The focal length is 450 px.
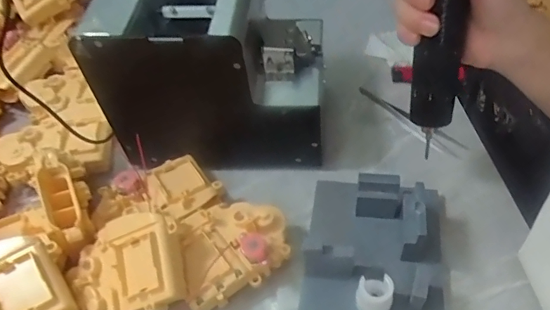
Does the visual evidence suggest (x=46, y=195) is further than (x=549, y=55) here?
Yes

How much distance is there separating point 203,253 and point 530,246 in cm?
24.9

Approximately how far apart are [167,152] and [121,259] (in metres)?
0.150

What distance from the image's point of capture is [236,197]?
1.381 feet

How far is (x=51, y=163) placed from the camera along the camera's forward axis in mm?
371

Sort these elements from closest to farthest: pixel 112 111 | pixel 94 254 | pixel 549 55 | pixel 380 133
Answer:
pixel 549 55 → pixel 94 254 → pixel 112 111 → pixel 380 133

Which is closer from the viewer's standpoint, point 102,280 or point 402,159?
point 102,280

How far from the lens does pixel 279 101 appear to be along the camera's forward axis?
0.382m

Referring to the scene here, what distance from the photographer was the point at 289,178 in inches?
16.58

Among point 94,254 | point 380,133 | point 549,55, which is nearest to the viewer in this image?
point 549,55

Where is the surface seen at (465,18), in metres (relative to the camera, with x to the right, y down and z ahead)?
(0.139, -0.098, 0.325)

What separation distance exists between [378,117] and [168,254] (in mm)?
261

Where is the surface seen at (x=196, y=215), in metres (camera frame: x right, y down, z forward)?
(-0.062, 0.049, 0.366)

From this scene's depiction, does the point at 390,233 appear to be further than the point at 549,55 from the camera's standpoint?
Yes

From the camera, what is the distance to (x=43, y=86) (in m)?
0.485

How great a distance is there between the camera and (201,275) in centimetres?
33.3

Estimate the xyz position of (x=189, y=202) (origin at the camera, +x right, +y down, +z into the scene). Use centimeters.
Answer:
(-6.8, 3.9, 37.2)

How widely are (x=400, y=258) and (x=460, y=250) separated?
5.5 cm

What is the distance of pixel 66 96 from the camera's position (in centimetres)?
48.8

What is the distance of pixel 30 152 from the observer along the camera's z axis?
42.4cm

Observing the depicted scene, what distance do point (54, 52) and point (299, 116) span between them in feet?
1.003

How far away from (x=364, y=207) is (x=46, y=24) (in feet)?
1.455

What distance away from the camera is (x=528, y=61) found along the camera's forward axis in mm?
319
